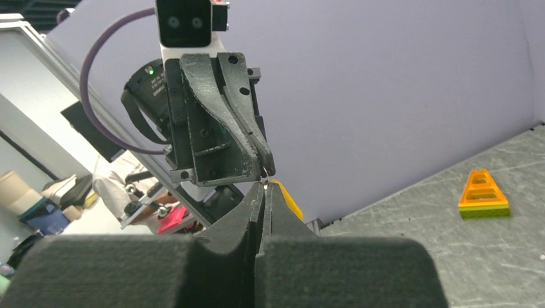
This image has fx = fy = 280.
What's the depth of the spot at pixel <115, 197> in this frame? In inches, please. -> roughly 56.3 in
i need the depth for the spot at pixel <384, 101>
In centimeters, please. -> roughly 77.0 cm
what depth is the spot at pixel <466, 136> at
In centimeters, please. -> roughly 82.3 cm
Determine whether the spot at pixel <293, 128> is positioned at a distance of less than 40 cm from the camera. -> no
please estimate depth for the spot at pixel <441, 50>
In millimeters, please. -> roughly 710 mm
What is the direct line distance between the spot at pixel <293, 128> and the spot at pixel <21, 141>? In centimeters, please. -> roughly 319.8 cm
